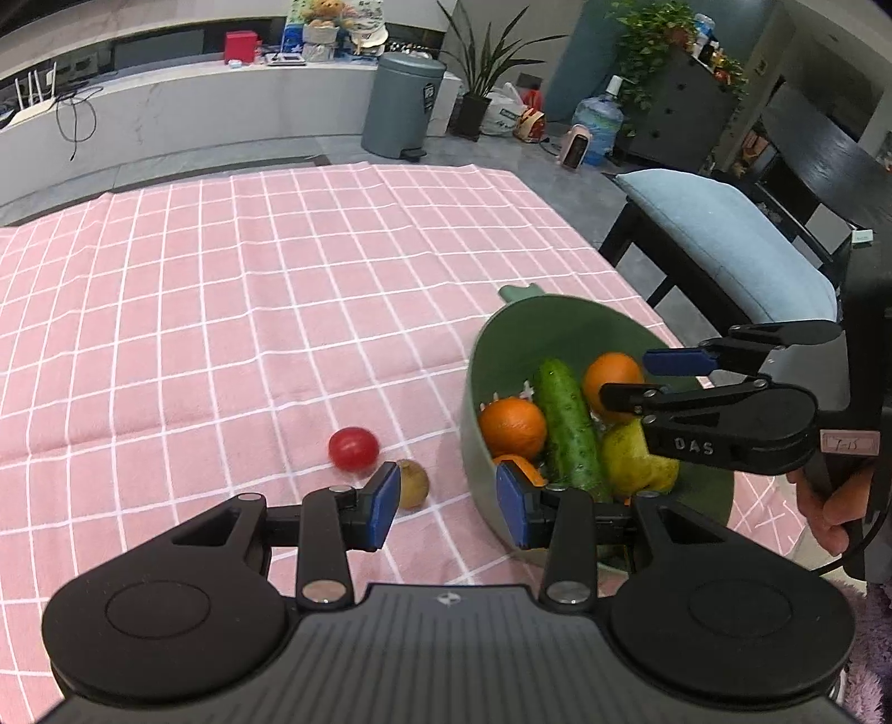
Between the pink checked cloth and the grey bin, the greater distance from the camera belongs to the grey bin.
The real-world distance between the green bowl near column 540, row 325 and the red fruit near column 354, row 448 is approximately fifteen centimetres.
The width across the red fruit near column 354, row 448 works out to three centimetres.
